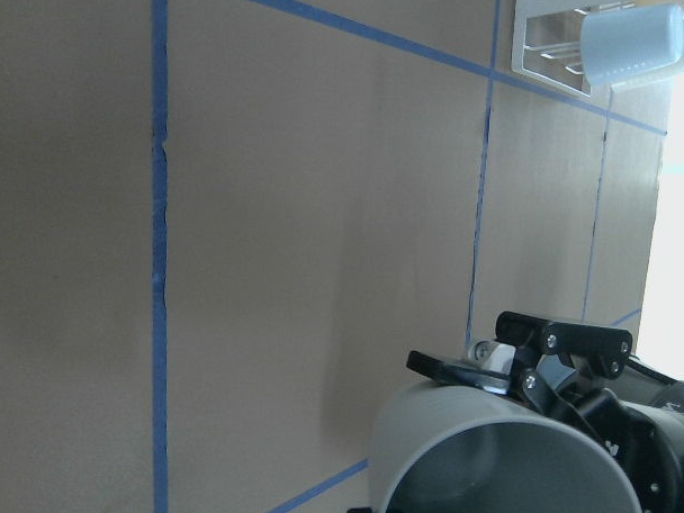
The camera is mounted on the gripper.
> The spot at (593, 433) to the spot at (662, 47), how far?
A: 30.8 centimeters
B: 46.8 centimeters
B
> Work out how far the spot at (259, 113) is from the camera's viewpoint.
A: 24.1 centimeters
B: 54.8 centimeters
C: 36.3 centimeters
C
> am i right that the spot at (116, 216) is further from camera than the spot at (505, 84)
A: Yes
B: No
B
> How much distance separates the camera from the spot at (593, 433)?
A: 24.2 centimeters
B: 35.0 centimeters
A
> The spot at (662, 47) is how far from the camera?
A: 53.7 centimeters
B: 546.6 centimeters
C: 116.3 centimeters
D: 252.1 centimeters
A
> From this vantage point, how far off is the spot at (515, 383)?
A: 11.5 centimeters
B: 24.3 centimeters
B
> The spot at (259, 113) and the spot at (116, 216): distance?
A: 12.2 centimeters
B: 18.4 centimeters
C: 27.7 centimeters
D: 8.1 centimeters
A
> Tell me the distance between the camera and the spot at (144, 495).
A: 33.9 centimeters
B: 117.3 centimeters
C: 63.1 centimeters
A
